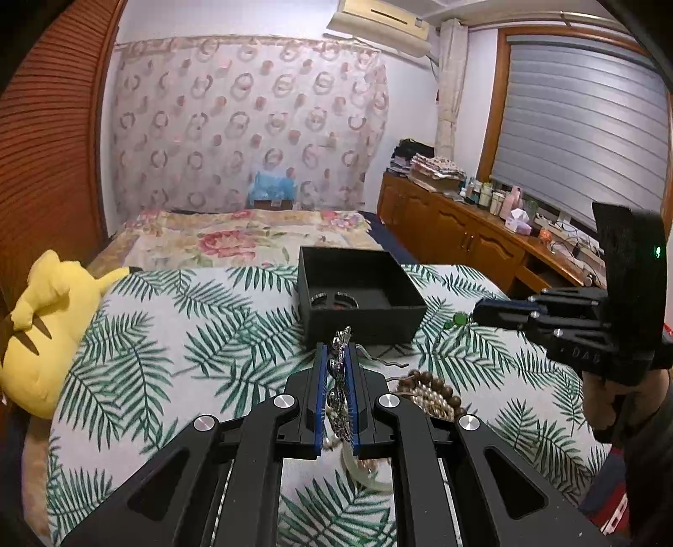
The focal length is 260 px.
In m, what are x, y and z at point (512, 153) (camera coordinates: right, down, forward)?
(1.301, -0.984, 1.397)

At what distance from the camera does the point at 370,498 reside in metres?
0.15

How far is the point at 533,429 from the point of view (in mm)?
197

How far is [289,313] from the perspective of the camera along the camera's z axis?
12.22 inches

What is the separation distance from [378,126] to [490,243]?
1401 mm

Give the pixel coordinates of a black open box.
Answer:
[357,290]

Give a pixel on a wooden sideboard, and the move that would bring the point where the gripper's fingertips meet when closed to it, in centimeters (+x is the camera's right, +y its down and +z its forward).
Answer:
(466, 236), offset (79.3, -34.0, 128.5)

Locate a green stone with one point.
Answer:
(458, 321)

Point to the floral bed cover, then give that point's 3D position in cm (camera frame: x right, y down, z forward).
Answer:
(248, 236), at (-41.1, -23.6, 115.4)

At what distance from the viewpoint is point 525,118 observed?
118.9 centimetres

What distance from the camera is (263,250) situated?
1.05 meters

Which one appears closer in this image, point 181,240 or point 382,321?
point 382,321

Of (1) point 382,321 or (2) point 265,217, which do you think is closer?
(1) point 382,321

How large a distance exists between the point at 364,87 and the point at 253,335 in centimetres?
224.2

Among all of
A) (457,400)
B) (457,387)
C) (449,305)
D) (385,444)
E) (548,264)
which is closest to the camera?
(385,444)

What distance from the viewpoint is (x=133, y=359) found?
201 mm

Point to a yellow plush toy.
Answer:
(46, 328)

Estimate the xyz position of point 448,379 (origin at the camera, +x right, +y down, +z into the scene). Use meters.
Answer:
(0.125, 0.103, 0.257)

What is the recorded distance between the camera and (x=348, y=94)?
1.69m

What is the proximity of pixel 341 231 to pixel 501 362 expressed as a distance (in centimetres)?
115.4

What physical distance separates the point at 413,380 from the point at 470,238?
4.648 feet

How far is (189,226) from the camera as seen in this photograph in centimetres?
114.5

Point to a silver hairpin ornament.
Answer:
(341, 354)
